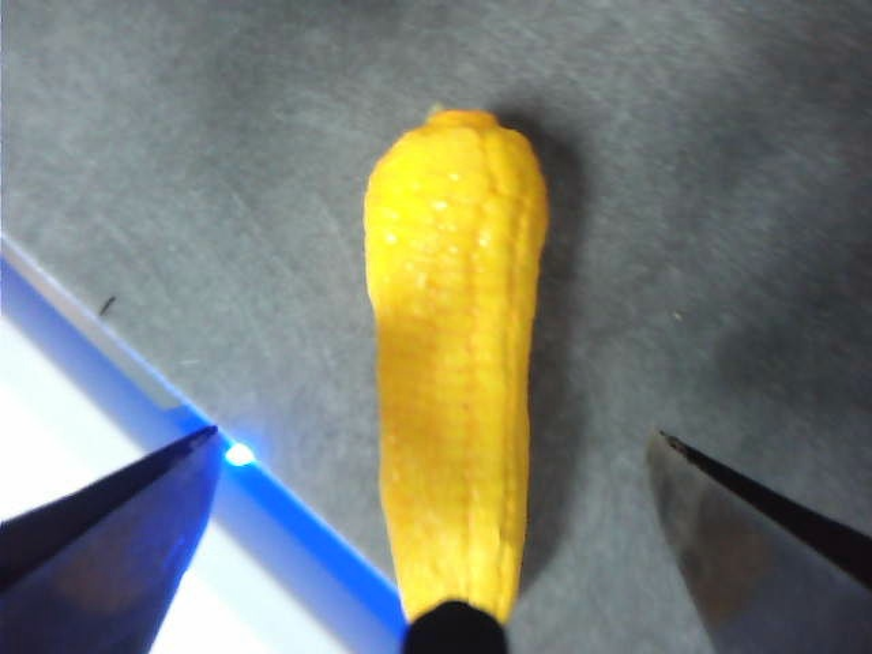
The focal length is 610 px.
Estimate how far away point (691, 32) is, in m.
0.154
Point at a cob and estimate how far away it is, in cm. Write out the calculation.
Location: (455, 356)
Endpoints: (378, 380), (527, 380)
Apparent span = 527 - 378 = 149 px
True span ≈ 3.5 cm
Distance from the camera = focal length * true span / apparent span = 610 * 3.5 / 149 = 14.3 cm
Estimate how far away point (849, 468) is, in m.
0.157
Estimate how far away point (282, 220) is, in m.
0.185
